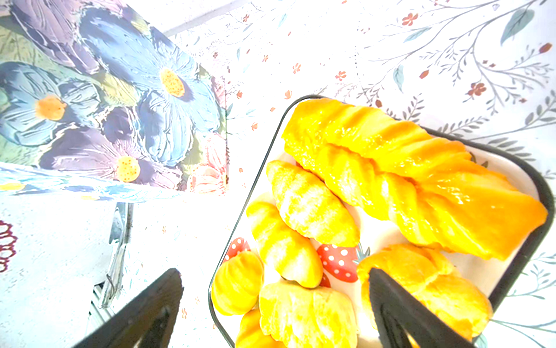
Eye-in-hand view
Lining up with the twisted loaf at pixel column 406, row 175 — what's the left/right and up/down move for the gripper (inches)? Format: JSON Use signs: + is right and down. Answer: {"right_in": 4.8, "down_in": -0.1}
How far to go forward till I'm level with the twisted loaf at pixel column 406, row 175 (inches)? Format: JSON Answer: {"result_in": 3.9}
